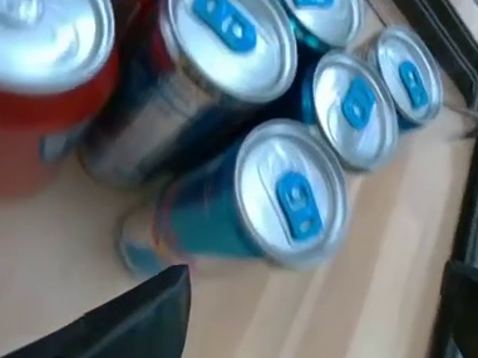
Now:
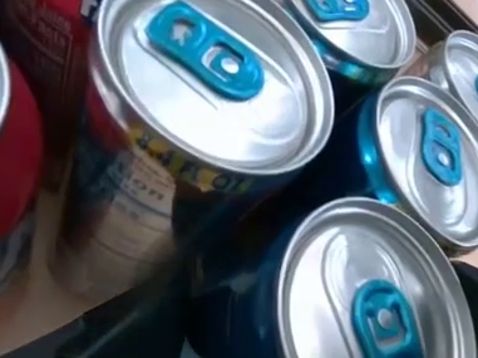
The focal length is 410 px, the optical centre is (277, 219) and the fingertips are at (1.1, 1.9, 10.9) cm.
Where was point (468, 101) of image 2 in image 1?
[388, 77]
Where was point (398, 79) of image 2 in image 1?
[339, 53]
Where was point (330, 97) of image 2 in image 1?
[295, 57]
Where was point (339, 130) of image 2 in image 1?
[297, 80]
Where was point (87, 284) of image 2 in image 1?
[111, 163]
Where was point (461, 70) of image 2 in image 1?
[390, 54]
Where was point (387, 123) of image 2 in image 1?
[322, 81]
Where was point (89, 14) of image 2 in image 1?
out of view
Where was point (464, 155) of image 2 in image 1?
[375, 112]
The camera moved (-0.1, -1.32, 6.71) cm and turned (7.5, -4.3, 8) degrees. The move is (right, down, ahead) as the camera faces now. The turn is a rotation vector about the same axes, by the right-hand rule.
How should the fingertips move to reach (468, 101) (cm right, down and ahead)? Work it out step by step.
Match in image 1: (388, 77)
Lens distortion: small
Corrected for the turn = (388, 77) rotated by (-7.5, 4.3, -8) degrees = (400, 117)
Parallax in x = 400 - 468 = -68 px
Pixels from centre = 400 - 277 = 123 px
Depth = (focal length · move right - pixels from centre · move ahead) / parallax = (410 · (-0.1) - 123 · 6.71) / (-68) = (-41 - 825.33) / (-68) = -866.33 / (-68) = 12.7 cm
Right of the camera = (x - centre x) · depth / focal length = (468 - 277) · 12.7 / 410 = 5.9 cm
Down from the camera = (y - centre y) · depth / focal length = (101 - 219) · 12.7 / 410 = -3.7 cm
From the fingertips = (right, down, depth) - fingertips = (5.9, -3.7, 12.7) - (1.1, 1.9, 10.9) = (4.8, -5.6, 1.8) cm
Is that point where the fingertips would close? no
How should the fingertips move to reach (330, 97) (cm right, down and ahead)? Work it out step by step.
Match in image 1: (295, 57)
Lens distortion: small
Corrected for the turn = (295, 57) rotated by (-7.5, 4.3, -8) degrees = (306, 113)
Parallax in x = 306 - 330 = -24 px
Pixels from centre = 306 - 277 = 29 px
Depth = (focal length · move right - pixels from centre · move ahead) / parallax = (410 · (-0.1) - 29 · 6.71) / (-24) = (-41 - 194.59) / (-24) = -235.59 / (-24) = 9.8 cm
Right of the camera = (x - centre x) · depth / focal length = (330 - 277) · 9.8 / 410 = 1.3 cm
Down from the camera = (y - centre y) · depth / focal length = (97 - 219) · 9.8 / 410 = -2.9 cm
From the fingertips = (right, down, depth) - fingertips = (1.3, -2.9, 9.8) - (1.1, 1.9, 10.9) = (0.2, -4.8, -1.1) cm
Is that point where the fingertips would close? no
